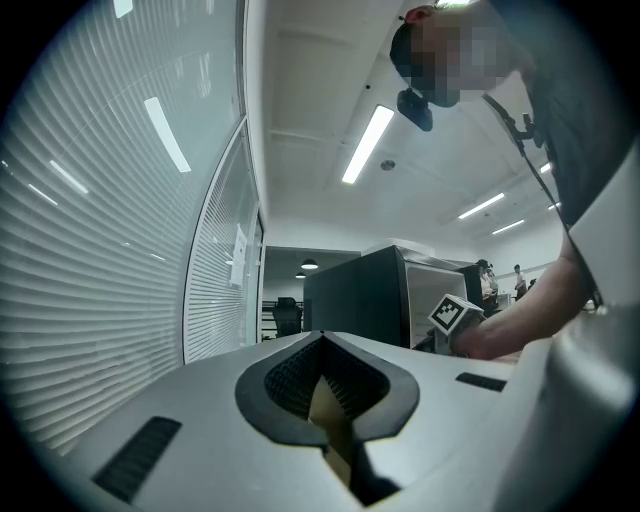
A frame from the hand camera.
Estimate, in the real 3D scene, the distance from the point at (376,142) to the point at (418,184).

2.12 m.

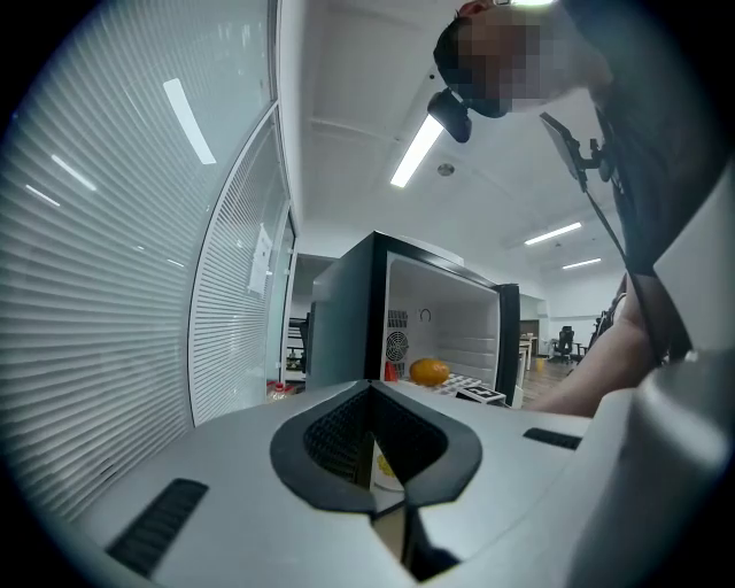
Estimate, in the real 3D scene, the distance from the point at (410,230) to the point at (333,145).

2.23 m.

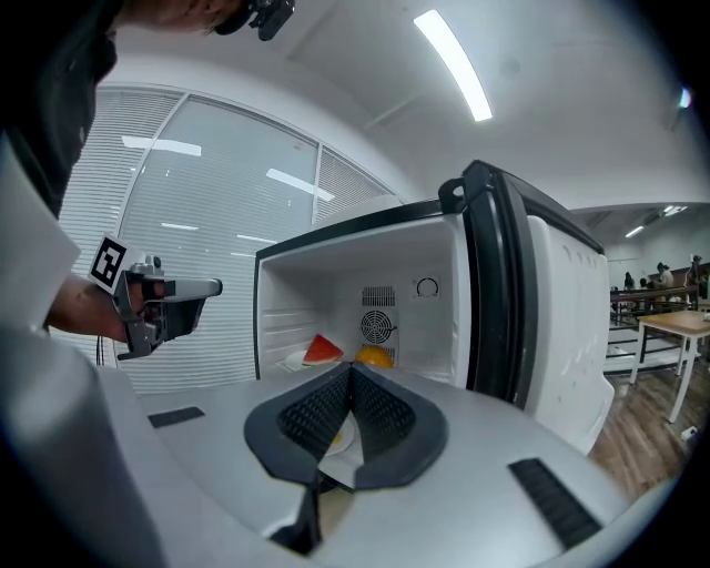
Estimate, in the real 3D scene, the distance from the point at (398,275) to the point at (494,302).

0.29 m.

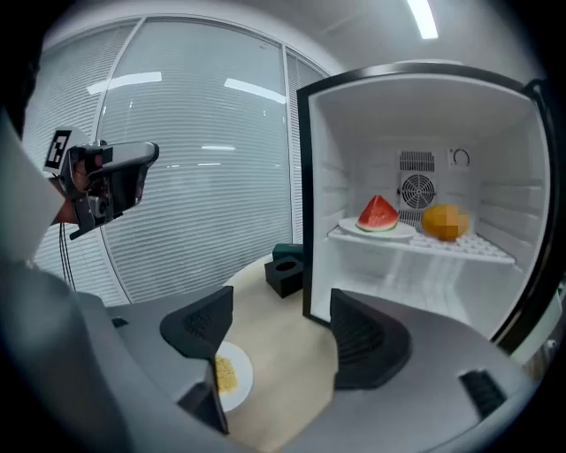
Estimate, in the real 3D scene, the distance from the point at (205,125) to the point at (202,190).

0.35 m.

